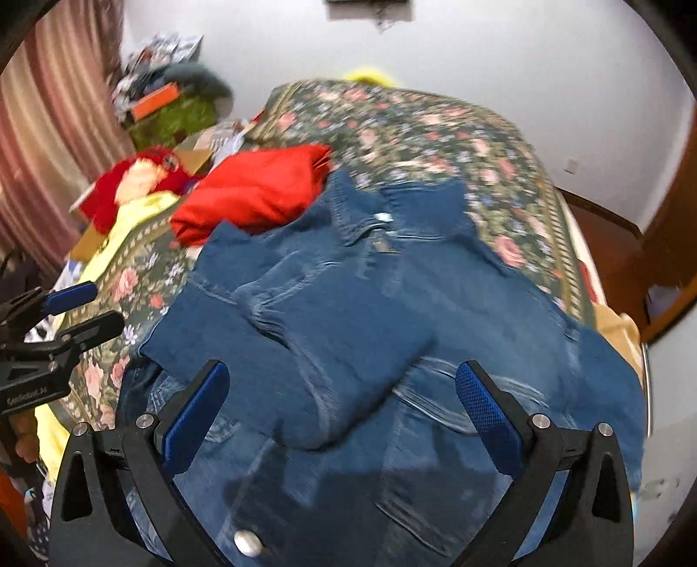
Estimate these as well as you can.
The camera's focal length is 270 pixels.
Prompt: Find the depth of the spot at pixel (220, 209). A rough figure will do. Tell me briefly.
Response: 36 cm from the camera.

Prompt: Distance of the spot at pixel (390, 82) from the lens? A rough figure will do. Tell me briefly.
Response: Approximately 106 cm.

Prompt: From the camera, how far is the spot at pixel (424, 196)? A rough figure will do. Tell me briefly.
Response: 30 cm from the camera.

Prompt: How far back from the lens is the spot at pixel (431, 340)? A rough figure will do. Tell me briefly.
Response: 23 cm or so.

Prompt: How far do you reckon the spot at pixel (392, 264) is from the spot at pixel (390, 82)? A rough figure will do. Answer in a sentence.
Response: They're about 130 cm apart.

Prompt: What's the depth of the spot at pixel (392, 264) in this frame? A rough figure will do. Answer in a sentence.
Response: I'd estimate 29 cm.

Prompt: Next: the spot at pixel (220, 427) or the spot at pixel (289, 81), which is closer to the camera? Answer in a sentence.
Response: I'd say the spot at pixel (220, 427).

